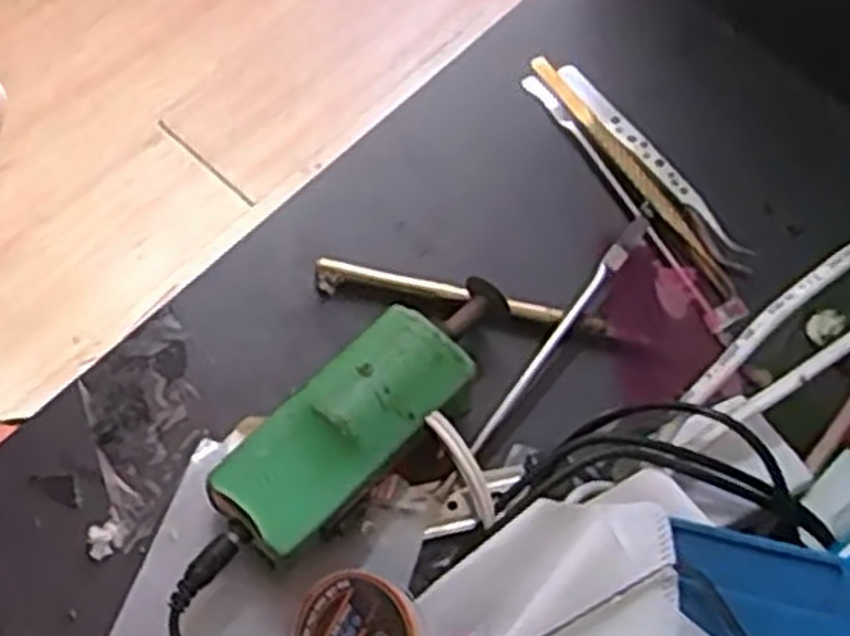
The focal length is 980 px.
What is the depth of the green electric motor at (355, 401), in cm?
35.4
